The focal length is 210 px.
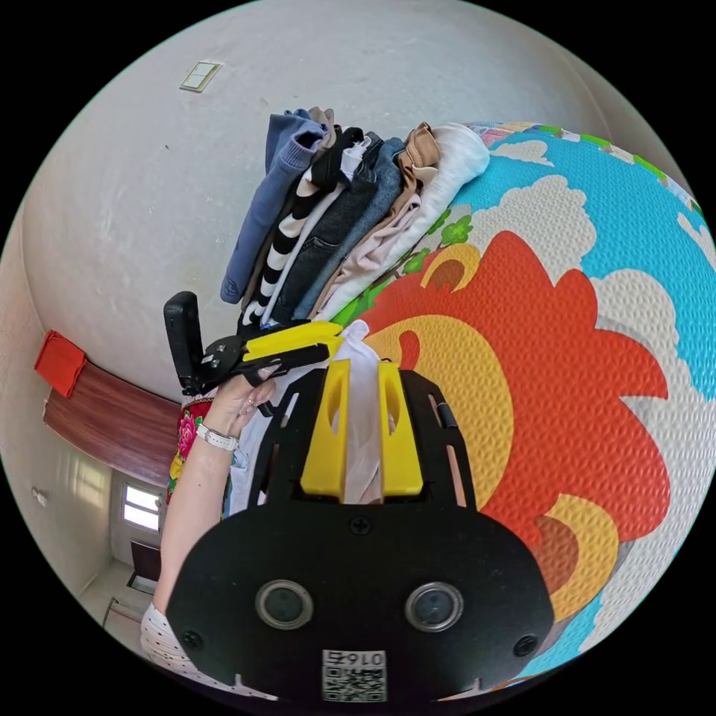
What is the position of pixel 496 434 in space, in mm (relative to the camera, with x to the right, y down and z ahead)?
(122, 61, 158)

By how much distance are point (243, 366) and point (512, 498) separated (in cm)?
28.3

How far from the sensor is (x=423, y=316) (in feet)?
0.959

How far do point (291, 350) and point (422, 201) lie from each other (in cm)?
36.3

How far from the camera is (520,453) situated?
13.5 centimetres

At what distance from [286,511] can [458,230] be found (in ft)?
1.348

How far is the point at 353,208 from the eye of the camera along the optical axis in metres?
0.316

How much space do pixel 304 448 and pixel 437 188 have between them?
17.39 inches

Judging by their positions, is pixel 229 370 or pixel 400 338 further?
pixel 400 338

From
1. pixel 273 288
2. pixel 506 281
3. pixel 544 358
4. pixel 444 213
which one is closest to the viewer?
pixel 544 358

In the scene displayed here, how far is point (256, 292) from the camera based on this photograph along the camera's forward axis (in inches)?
22.59

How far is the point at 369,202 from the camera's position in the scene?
32.1 centimetres

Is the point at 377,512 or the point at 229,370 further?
the point at 229,370

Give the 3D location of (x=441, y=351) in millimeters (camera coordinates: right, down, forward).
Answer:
(99, -17, 242)

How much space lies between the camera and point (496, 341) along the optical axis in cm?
18.7

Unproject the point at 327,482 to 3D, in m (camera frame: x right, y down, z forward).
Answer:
(-0.010, 0.037, 0.061)

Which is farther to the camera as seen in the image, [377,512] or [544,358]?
[544,358]

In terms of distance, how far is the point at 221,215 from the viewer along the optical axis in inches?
27.77

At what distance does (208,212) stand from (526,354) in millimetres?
1246

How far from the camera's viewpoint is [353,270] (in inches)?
17.25

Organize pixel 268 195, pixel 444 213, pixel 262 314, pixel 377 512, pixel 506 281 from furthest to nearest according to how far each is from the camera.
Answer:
pixel 262 314 > pixel 444 213 > pixel 268 195 > pixel 506 281 > pixel 377 512

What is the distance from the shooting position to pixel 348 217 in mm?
331
